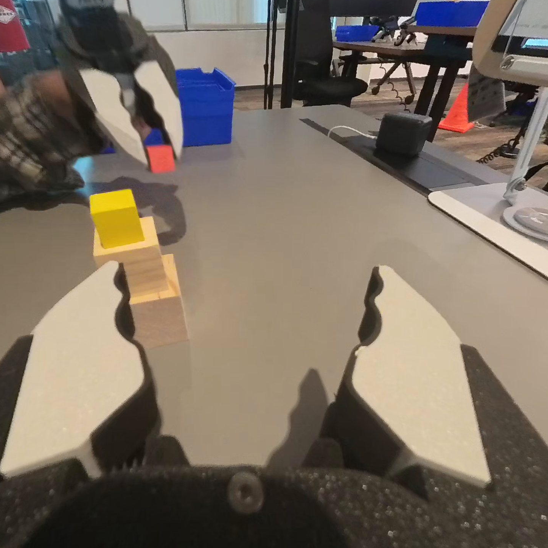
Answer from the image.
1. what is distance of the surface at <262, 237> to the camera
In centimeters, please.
It's about 35.9 centimeters away.
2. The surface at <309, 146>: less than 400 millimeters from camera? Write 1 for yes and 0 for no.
0
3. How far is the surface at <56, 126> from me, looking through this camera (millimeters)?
Depth: 320 millimeters.
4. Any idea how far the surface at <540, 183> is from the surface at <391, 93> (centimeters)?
Looks like 321.5 centimeters.
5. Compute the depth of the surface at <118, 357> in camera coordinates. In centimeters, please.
It's roughly 7.4 centimeters from the lens.
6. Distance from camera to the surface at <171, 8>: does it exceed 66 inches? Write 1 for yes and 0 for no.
1
